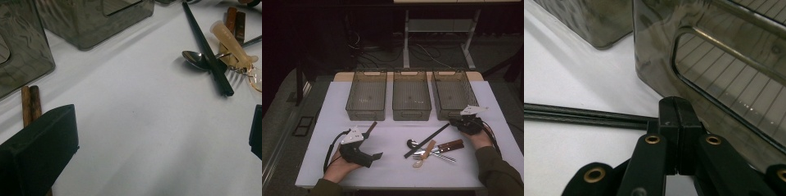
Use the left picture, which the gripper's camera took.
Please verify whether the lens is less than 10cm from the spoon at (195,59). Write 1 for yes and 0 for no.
0

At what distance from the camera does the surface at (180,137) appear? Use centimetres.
15cm.

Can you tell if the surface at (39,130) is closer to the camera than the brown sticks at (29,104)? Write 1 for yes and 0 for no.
1

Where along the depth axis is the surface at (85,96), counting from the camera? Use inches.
7in.

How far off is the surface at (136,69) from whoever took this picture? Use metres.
0.21m.

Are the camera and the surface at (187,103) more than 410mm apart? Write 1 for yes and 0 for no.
0

